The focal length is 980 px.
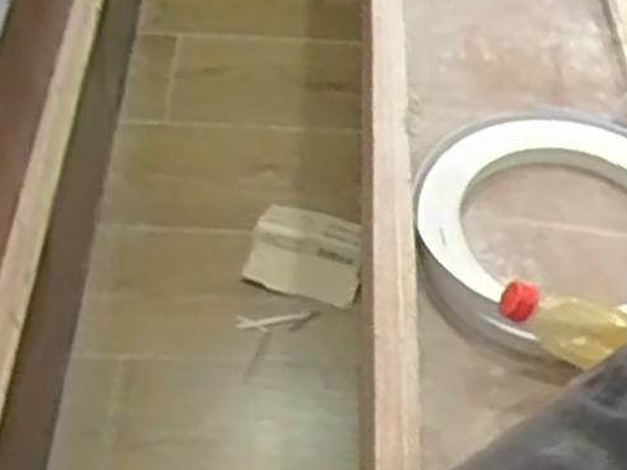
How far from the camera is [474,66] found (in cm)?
104.1

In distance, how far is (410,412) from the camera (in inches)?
28.25

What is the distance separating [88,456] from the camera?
1.126 metres

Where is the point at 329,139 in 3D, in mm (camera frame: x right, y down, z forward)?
(25, -145, 1470)

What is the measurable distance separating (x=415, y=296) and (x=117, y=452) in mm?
499

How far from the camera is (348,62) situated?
5.346 feet

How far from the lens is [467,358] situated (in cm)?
78.3

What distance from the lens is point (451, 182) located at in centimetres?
88.8

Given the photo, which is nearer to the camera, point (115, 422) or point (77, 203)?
point (115, 422)

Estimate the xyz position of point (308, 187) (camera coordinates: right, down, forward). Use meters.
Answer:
(-0.007, -0.069, 1.396)

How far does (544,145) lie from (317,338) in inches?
16.92

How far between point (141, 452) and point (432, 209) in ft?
1.598

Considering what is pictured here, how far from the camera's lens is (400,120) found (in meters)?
0.945

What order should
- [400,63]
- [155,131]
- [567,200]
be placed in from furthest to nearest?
[155,131] → [400,63] → [567,200]

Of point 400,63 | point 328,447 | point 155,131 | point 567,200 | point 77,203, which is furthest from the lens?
point 155,131

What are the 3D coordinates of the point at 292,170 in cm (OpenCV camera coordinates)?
(-3.1, -9.3, 140.8)

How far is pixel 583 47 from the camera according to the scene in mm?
1063

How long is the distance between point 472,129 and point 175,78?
0.676 m

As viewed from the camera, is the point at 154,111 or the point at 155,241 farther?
the point at 154,111

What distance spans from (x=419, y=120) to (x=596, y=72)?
0.714ft

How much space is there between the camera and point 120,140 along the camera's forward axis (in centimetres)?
138.4

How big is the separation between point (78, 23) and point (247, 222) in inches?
14.68

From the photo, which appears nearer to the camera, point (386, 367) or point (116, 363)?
point (386, 367)
